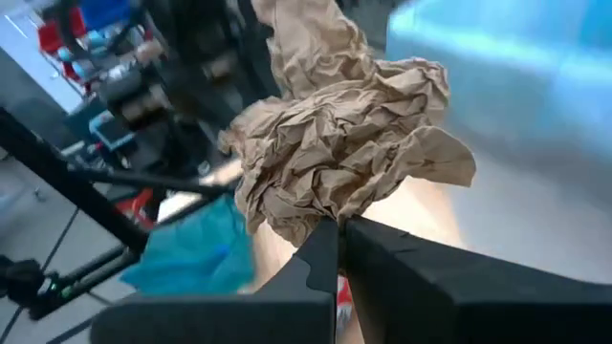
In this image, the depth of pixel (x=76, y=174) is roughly 53.0 cm.
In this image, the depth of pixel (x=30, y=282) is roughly 61.2 cm.
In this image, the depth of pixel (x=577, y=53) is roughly 10.6 cm.
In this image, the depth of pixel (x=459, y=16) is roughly 23.5 cm.
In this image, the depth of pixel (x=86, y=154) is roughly 246.1 cm.
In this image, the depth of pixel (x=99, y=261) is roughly 68.4 cm.
